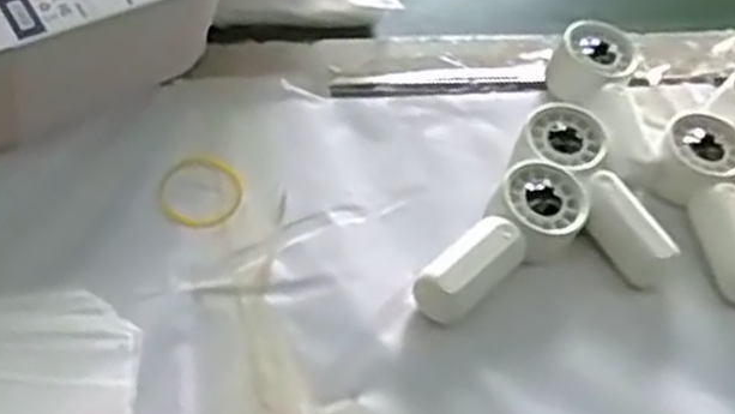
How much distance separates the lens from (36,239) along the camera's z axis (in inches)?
19.35

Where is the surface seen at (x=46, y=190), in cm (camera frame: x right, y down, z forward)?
(-17.9, -0.9, 51.5)

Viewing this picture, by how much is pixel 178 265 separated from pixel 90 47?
128 mm

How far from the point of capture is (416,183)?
1.866ft

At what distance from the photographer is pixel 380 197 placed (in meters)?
0.559

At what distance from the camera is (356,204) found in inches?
21.69

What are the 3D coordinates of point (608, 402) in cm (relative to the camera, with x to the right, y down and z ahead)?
(11.6, 9.7, 50.7)

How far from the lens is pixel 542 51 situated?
666mm

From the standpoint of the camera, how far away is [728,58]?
69.4 cm

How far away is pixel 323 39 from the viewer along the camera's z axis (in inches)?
24.98

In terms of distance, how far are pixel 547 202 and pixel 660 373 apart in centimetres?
10.2

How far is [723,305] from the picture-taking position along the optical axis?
0.561m

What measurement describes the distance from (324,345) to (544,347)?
4.46 inches

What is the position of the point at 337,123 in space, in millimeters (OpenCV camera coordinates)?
(-20, -51, 585)

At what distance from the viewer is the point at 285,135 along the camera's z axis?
0.569m
